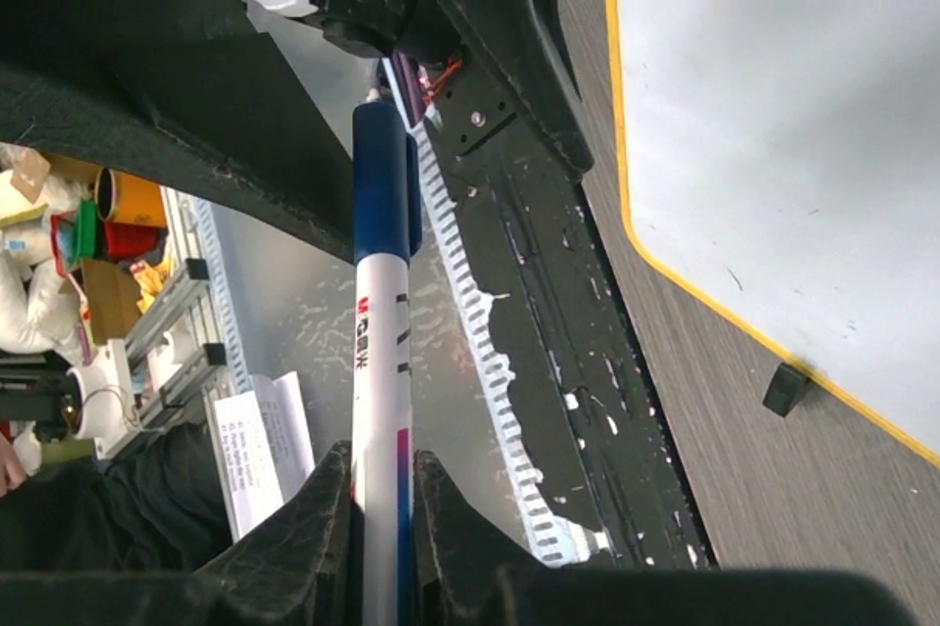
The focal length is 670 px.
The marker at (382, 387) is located 0.041 m from the end effector's fingertips.
